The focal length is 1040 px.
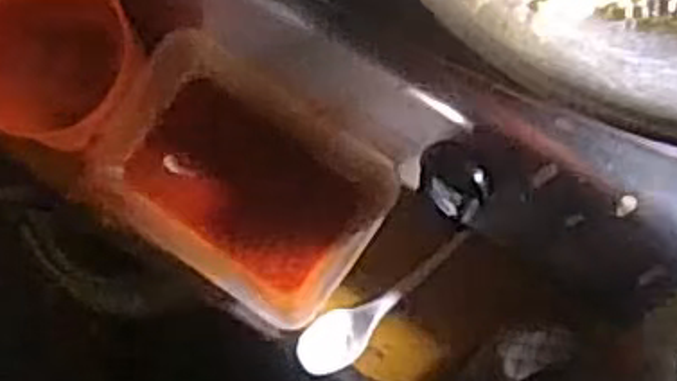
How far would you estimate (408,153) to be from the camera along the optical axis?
63.1 centimetres

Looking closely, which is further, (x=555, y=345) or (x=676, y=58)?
(x=555, y=345)

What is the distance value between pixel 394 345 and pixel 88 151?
0.233 meters

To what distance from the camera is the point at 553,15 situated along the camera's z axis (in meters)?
0.519

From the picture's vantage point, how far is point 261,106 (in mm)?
664

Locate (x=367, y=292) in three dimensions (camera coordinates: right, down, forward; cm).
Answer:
(1.8, 6.6, 67.7)

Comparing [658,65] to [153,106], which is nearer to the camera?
[658,65]

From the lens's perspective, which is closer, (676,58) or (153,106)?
(676,58)

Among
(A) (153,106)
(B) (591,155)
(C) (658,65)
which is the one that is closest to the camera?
(C) (658,65)

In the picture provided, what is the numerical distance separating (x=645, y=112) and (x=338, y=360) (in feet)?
0.925

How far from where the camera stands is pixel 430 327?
672 mm

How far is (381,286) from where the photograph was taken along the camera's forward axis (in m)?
0.676

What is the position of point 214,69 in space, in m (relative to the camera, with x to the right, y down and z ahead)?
(-0.078, -0.077, 0.652)

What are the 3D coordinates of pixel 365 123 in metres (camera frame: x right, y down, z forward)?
(0.016, -0.041, 0.632)

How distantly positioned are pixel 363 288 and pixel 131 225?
15.6 cm

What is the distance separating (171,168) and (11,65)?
121mm

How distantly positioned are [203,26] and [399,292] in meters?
0.210

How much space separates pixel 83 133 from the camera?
2.112ft

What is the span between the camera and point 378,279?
2.222ft

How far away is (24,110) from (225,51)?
5.08 inches

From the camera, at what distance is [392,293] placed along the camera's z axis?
0.675 meters

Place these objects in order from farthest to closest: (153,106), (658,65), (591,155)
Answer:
(153,106) > (591,155) > (658,65)

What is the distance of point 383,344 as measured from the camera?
26.78 inches
